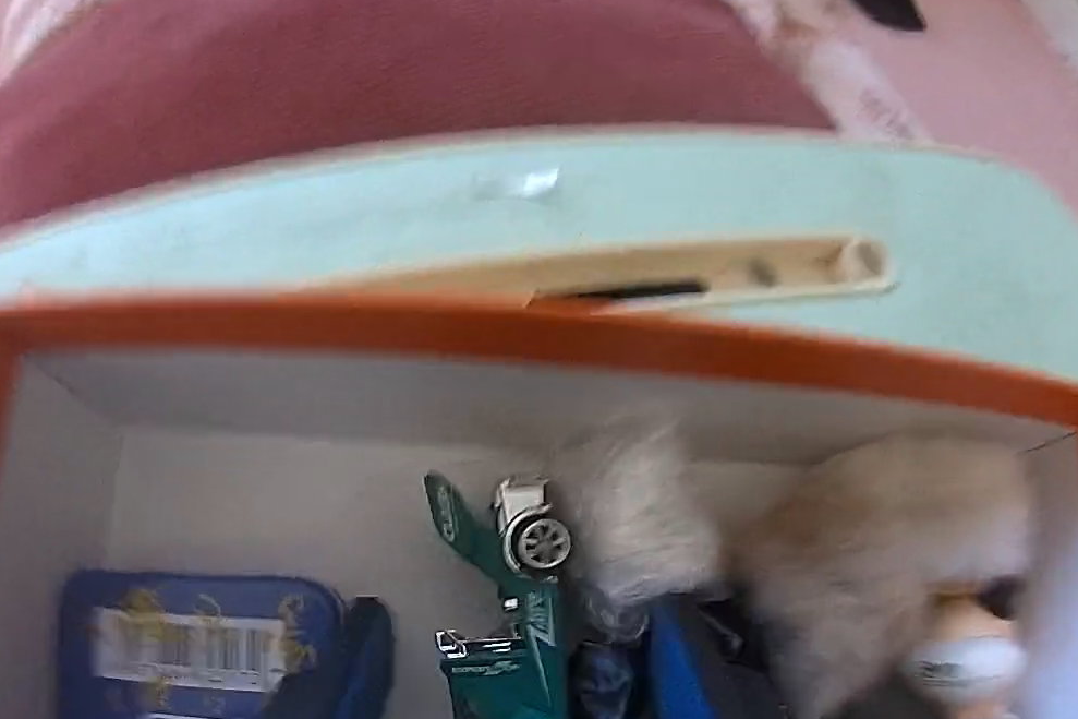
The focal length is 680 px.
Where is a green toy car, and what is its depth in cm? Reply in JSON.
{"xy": [512, 681], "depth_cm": 11.6}
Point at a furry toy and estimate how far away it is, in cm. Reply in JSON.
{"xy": [894, 524], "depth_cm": 11.9}
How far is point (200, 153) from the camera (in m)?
0.179
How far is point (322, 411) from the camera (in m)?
0.131
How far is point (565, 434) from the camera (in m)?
0.135
